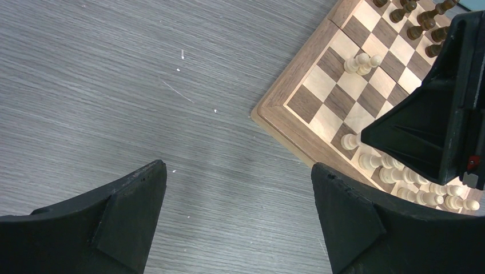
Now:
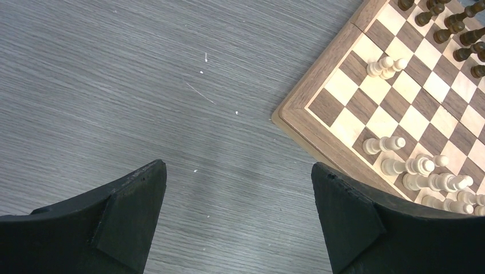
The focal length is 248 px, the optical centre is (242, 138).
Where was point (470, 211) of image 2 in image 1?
[441, 201]
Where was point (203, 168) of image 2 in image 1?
[182, 168]
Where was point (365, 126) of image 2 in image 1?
[343, 122]
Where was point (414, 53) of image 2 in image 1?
[389, 49]
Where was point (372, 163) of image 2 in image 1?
[350, 158]
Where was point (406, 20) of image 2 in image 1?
[381, 16]
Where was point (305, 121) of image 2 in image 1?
[283, 118]
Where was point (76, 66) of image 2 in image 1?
[43, 64]
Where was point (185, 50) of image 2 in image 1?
[160, 47]
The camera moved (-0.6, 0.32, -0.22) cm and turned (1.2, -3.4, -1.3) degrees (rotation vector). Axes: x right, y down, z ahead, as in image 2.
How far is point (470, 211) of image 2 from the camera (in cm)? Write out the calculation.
Match in image 1: (441, 201)
Lens distortion: small
Without the rotation = (441, 201) rotated by (-1.2, 3.4, 1.3) degrees = (466, 215)
Shift in x = 466 - 470 = -4 px, too small to triangulate
Estimated depth ~ 27.0 cm
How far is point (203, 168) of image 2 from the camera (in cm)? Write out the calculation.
Match in image 1: (182, 168)
Lens distortion: small
Without the rotation = (182, 168) rotated by (-1.2, 3.4, 1.3) degrees = (197, 172)
Shift in x = 197 - 203 = -6 px, too small to triangulate
Estimated depth ~ 24.4 cm
